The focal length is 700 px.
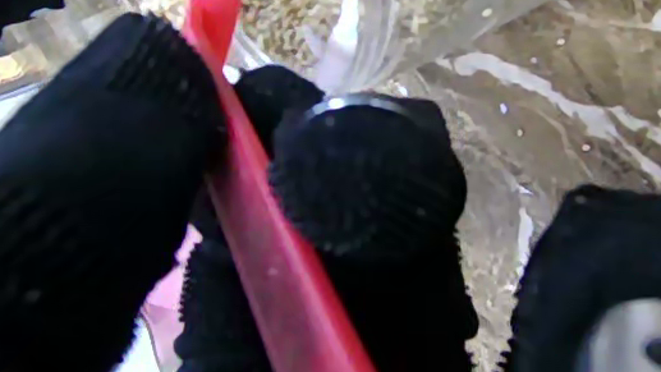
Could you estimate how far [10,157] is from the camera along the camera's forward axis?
0.073 m

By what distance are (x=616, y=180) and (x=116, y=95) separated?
6.53 inches

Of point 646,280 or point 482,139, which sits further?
point 482,139

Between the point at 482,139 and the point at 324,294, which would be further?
the point at 482,139

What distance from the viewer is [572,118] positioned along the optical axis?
209mm

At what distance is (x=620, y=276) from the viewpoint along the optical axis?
0.062 metres

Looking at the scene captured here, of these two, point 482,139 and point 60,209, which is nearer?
point 60,209

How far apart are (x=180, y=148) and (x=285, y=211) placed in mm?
16

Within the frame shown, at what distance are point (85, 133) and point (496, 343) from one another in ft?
0.827

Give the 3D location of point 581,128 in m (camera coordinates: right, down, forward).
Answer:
(0.076, -0.018, 0.207)

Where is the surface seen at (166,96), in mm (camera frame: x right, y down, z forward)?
(-20, -11, 86)

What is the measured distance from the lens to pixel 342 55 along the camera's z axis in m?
0.136

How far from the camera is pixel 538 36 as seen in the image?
204mm

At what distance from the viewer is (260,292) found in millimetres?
81

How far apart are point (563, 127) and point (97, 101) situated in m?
0.165

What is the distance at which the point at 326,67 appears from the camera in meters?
0.141

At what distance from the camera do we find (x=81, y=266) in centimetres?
7.1

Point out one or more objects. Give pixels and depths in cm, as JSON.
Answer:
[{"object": "red scoop", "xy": [301, 317], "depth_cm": 7.4}]
